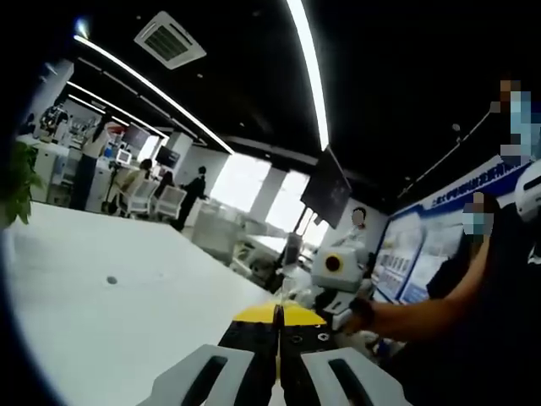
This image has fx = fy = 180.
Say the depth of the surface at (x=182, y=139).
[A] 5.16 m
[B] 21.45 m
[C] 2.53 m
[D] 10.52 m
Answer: A
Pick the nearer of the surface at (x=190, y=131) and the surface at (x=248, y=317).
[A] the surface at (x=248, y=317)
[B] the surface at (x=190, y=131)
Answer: A
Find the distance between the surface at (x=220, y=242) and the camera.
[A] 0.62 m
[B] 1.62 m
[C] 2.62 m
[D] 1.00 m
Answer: B
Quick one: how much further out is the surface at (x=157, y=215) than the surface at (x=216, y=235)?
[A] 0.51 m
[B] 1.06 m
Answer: B
